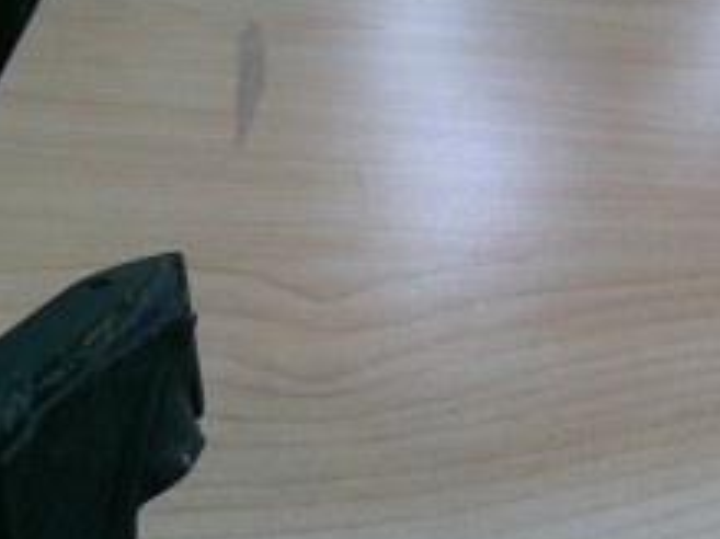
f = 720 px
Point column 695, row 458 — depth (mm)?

151 mm.

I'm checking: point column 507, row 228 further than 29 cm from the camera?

No.

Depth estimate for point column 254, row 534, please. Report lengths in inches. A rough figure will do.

5 in.

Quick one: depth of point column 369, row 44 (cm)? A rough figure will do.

29 cm.

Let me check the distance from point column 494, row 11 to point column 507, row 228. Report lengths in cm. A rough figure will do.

17 cm.

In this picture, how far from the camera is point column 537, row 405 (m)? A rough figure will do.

0.16 m.

